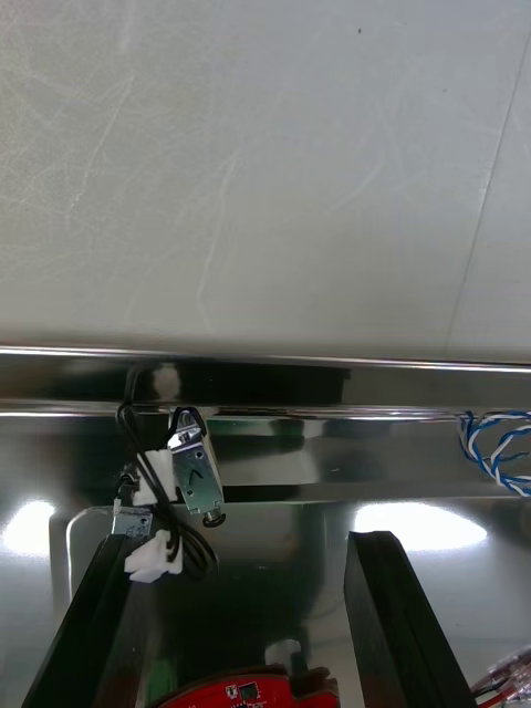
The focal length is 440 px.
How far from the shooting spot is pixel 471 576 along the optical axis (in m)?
0.162

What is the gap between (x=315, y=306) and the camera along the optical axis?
0.398 ft

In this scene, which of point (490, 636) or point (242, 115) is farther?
point (490, 636)

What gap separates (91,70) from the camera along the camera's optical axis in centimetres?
9.8

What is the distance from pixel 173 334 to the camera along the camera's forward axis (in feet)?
0.387

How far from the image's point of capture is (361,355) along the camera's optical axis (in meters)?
0.128

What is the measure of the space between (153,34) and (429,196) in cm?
7.9

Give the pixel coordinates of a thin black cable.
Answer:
[128,435]

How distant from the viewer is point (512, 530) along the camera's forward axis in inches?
6.21

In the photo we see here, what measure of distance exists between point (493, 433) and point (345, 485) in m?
0.052

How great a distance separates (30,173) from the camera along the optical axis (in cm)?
10.2

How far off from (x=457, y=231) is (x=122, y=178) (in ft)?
0.297

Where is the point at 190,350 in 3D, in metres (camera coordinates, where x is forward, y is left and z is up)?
(0.120, 0.018, -0.002)

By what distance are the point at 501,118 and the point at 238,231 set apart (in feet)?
0.249

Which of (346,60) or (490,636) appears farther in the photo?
(490,636)

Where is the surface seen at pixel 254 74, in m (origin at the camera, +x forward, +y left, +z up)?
(0.103, 0.000, 0.064)

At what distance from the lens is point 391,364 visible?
0.426 feet

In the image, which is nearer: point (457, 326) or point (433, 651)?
point (433, 651)
